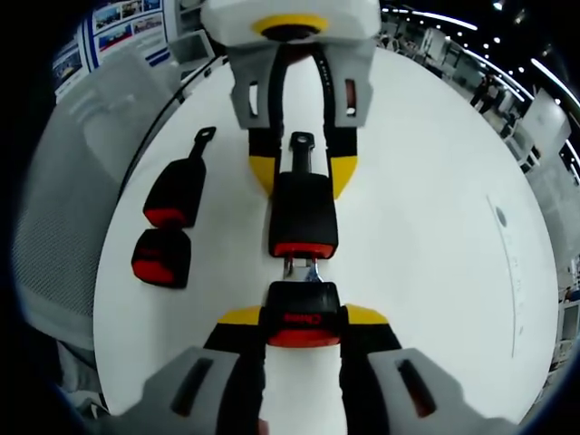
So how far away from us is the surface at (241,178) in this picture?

18.9 cm

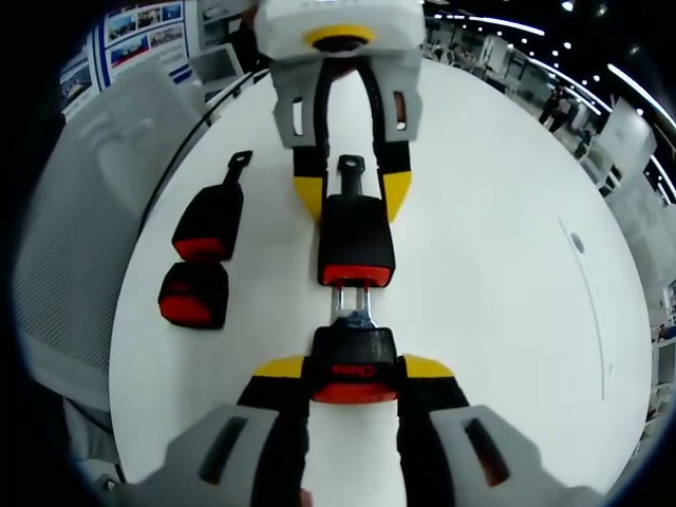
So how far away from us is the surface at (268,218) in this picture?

18.8 cm

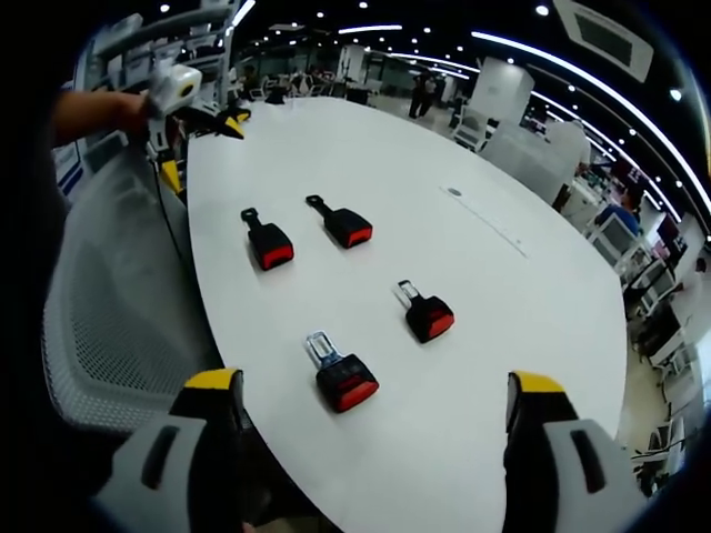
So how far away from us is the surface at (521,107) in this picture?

342.2 cm

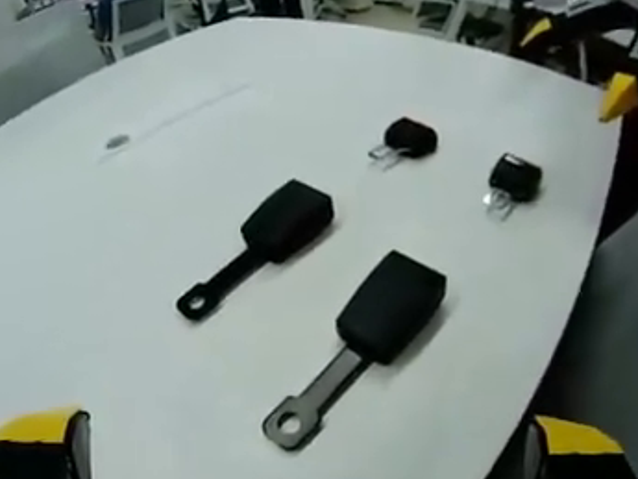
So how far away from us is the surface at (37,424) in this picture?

7.4 cm

